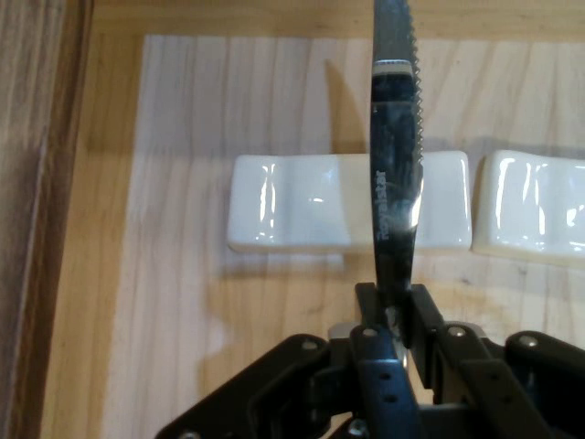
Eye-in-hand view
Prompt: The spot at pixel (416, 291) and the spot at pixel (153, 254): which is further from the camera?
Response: The spot at pixel (153, 254).

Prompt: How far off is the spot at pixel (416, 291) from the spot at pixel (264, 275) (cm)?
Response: 10.3cm.

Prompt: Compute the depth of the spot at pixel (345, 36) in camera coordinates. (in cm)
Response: 27.0cm.

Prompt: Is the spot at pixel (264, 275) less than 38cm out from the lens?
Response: Yes.

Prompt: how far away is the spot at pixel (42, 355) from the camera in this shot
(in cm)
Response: 16.9cm.

